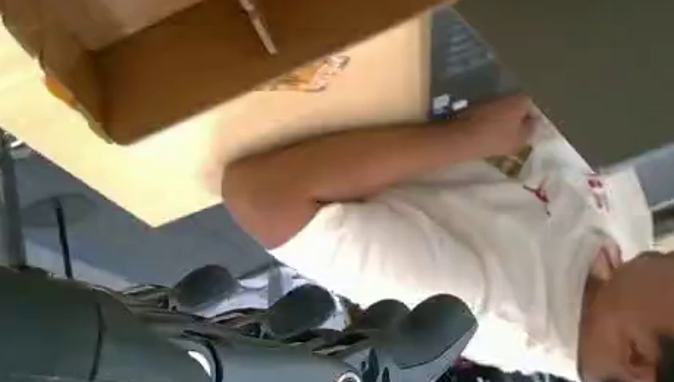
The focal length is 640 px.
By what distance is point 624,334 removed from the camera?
694mm

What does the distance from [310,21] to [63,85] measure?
0.12 metres

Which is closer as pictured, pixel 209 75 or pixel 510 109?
pixel 209 75

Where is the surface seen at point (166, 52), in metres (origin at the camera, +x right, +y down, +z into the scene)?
(-0.091, -0.074, 0.328)

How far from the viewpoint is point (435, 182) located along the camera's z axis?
754mm

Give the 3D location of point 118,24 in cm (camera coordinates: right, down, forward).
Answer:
(-11.8, -9.0, 32.9)

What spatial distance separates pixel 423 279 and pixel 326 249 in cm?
11.2

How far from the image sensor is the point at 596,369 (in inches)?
28.31

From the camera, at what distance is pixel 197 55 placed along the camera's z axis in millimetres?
324

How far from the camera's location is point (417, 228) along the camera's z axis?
0.69 m

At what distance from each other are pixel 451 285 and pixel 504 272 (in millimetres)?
74

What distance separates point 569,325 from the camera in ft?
2.47

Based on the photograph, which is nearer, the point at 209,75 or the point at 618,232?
the point at 209,75

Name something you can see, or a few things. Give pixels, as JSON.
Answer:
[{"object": "card", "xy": [310, 75]}]

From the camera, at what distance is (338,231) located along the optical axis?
64.6 centimetres

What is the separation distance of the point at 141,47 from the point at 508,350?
0.57 metres

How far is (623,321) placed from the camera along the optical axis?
27.67 inches
